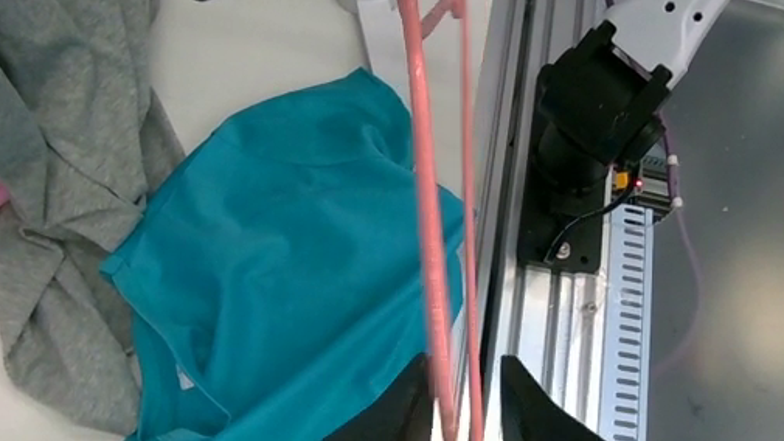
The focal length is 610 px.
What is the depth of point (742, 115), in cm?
59.5
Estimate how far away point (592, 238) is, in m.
0.511
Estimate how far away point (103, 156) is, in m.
0.414
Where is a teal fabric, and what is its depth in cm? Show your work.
Pixel: (266, 270)
Endpoints: (104, 270), (419, 278)
Span in pixels = sqrt((419 - 104)**2 + (278 - 270)**2) = 315 px
True span ~ 21.8 cm
Distance from the camera = focal length * true span / span in pixels = 610 * 21.8 / 315 = 42.2 cm
